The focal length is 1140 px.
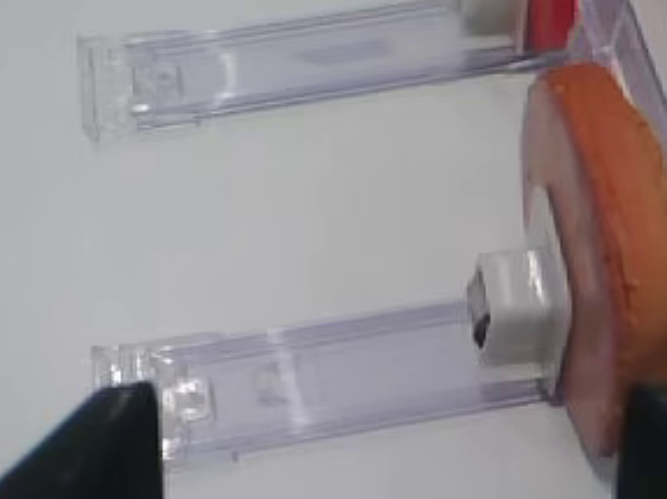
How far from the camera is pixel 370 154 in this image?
36.5 centimetres

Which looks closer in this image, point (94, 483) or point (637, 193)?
point (94, 483)

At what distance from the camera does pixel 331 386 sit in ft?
1.082

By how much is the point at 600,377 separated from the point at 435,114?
5.21 inches

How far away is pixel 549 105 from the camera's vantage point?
0.889 feet

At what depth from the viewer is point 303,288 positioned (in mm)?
345

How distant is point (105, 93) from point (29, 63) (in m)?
0.031

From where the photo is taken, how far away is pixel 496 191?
0.355 m

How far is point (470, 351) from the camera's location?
33.1cm

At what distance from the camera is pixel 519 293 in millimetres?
291

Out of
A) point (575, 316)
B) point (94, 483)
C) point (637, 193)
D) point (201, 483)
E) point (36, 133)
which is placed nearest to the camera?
point (94, 483)

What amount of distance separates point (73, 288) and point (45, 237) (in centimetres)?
2.1

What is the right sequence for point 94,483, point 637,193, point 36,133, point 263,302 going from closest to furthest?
point 94,483 → point 637,193 → point 263,302 → point 36,133

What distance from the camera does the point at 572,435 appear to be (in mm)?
318

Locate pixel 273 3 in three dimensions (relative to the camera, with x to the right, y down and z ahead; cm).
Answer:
(-2.1, -8.6, 39.6)

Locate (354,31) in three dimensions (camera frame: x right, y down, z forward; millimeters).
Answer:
(7, -75, 388)

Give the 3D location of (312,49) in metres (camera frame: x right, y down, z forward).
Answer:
(-0.007, -0.068, 0.386)

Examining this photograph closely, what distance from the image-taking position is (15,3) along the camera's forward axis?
403 millimetres

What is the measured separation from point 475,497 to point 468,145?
0.371 feet

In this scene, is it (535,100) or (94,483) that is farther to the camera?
(535,100)

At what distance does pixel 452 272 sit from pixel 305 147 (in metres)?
0.065
